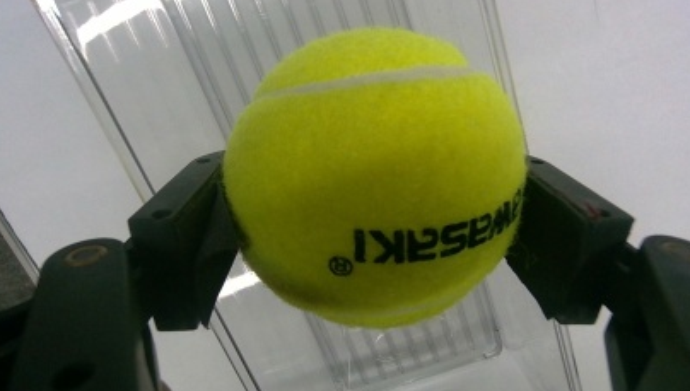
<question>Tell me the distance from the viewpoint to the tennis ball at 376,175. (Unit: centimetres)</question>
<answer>About 5.3 cm.</answer>
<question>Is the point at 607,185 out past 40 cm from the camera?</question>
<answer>No.</answer>
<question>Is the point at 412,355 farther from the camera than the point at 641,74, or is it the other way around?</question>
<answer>The point at 412,355.</answer>
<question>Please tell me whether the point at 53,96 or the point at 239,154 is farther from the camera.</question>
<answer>The point at 53,96.</answer>
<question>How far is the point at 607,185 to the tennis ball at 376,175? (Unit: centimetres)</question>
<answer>About 17.2 cm.</answer>
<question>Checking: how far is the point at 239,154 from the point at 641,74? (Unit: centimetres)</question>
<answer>About 18.4 cm.</answer>
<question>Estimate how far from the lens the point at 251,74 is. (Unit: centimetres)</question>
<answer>About 15.8 cm.</answer>
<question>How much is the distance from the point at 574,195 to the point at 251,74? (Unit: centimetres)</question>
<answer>About 13.1 cm.</answer>
